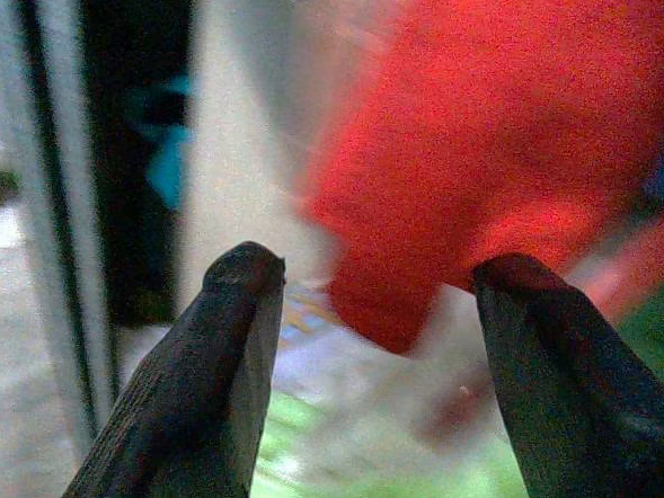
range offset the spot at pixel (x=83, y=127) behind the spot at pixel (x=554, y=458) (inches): 11.1
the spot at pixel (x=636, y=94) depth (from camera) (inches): 2.9
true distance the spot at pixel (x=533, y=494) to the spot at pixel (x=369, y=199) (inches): 2.2
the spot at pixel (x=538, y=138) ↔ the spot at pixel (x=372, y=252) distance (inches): 1.5
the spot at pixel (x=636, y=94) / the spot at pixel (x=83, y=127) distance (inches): 14.5
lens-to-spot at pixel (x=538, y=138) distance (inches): 3.2
